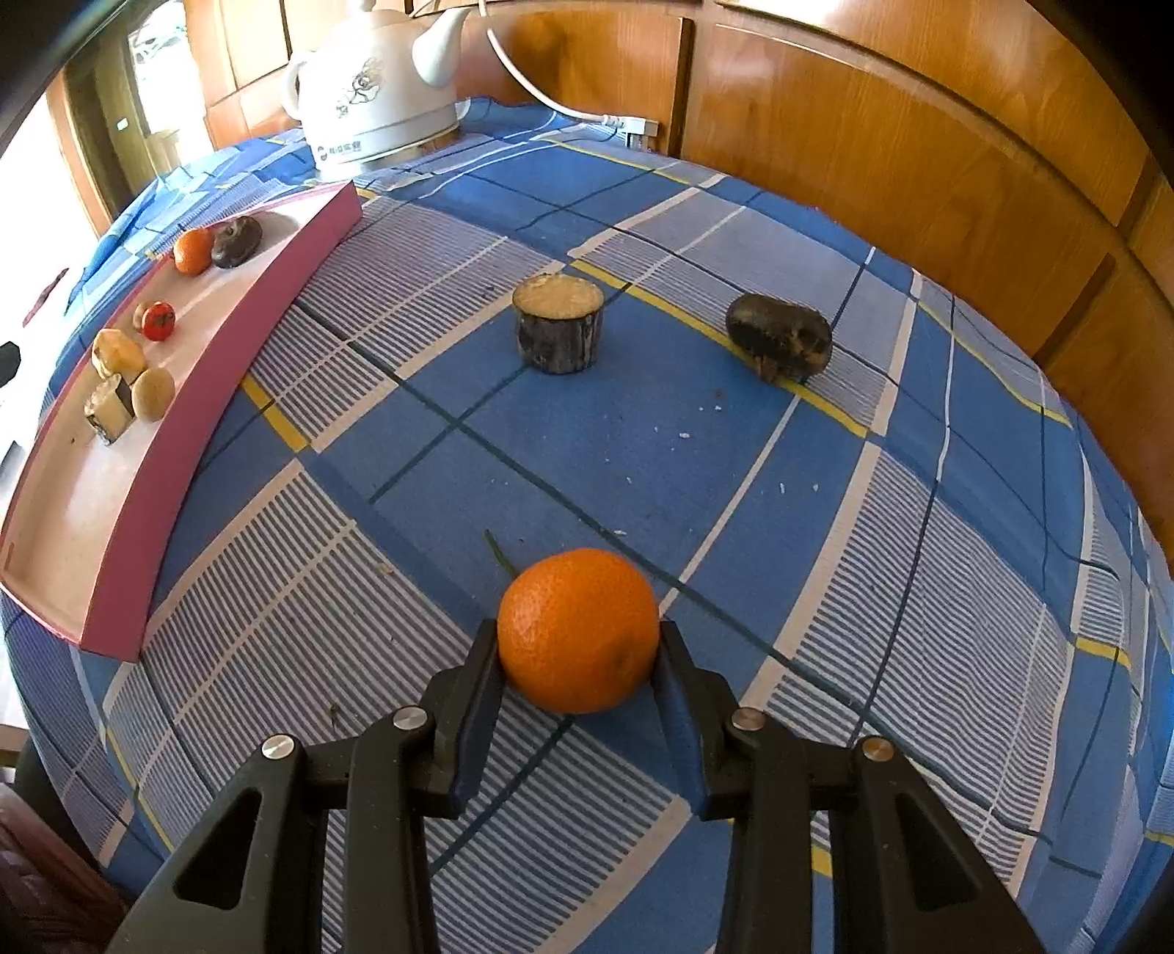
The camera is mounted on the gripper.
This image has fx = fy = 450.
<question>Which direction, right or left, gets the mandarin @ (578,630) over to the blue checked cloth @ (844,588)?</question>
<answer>right</answer>
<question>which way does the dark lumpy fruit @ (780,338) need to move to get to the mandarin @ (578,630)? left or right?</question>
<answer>left</answer>
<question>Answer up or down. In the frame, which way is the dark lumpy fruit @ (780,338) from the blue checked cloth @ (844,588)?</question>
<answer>up</answer>
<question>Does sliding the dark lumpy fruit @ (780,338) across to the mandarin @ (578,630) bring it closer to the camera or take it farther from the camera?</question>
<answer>closer</answer>
